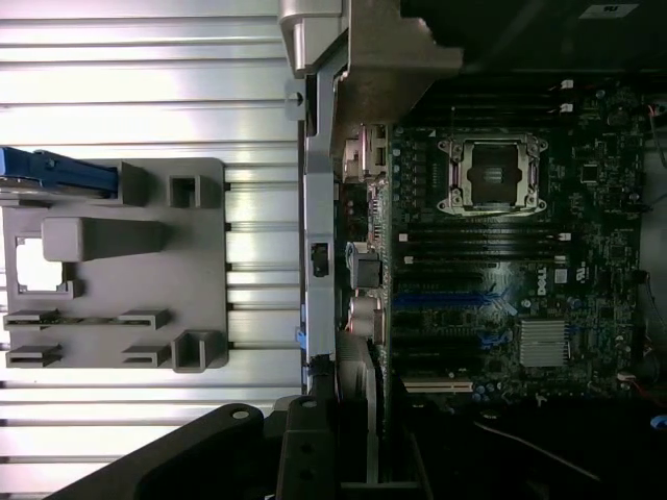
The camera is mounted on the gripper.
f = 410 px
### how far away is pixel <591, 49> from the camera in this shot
The z-distance from the camera to pixel <591, 49> is 327 mm.

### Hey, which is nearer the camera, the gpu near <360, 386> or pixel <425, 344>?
Of the two, the gpu near <360, 386> and pixel <425, 344>, the one nearest the camera is the gpu near <360, 386>.

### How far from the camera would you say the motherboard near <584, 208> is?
Relative to the camera, the motherboard near <584, 208> sits at a depth of 383 mm.

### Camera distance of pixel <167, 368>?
From where the picture was taken, pixel <167, 368> is about 403 mm away.

